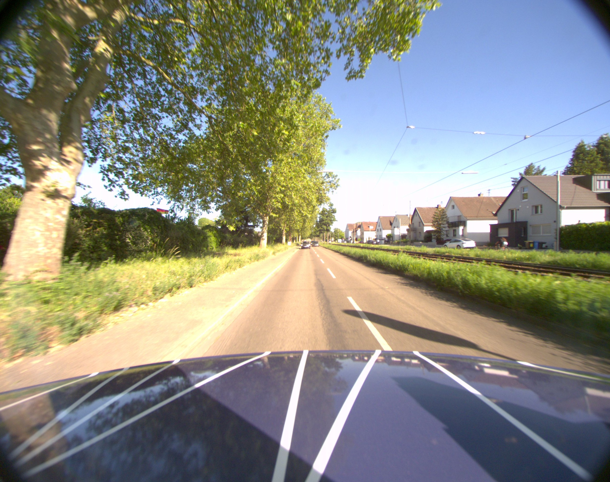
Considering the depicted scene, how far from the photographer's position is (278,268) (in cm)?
1259

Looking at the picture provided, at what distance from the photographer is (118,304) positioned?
388 cm

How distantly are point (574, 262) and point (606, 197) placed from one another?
2825 cm

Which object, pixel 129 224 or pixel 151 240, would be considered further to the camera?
pixel 151 240

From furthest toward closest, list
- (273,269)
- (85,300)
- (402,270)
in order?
1. (273,269)
2. (402,270)
3. (85,300)

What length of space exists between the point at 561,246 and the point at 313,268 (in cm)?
2575

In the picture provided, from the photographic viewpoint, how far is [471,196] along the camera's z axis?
1744 inches

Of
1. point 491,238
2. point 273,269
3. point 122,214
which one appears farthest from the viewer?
point 491,238

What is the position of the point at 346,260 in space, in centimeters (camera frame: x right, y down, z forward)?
(317, 135, 1683)

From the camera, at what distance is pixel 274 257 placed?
19.6 m

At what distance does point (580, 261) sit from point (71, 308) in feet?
62.0

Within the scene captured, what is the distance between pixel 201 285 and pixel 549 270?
16.0 meters

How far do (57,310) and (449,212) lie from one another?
5556cm

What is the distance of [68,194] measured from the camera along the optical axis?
390 centimetres

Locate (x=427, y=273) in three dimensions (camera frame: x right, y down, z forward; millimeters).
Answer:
(4315, 1057, 7617)

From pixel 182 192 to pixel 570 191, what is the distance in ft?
143

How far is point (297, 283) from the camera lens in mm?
8457

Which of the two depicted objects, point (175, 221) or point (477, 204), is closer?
point (175, 221)

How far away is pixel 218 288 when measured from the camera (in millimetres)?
7213

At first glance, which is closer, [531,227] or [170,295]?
[170,295]

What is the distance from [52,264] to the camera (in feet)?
12.3

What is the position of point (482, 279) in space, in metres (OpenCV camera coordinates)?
(4.54, 0.91, 5.52)

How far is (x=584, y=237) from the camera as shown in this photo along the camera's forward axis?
18805 mm
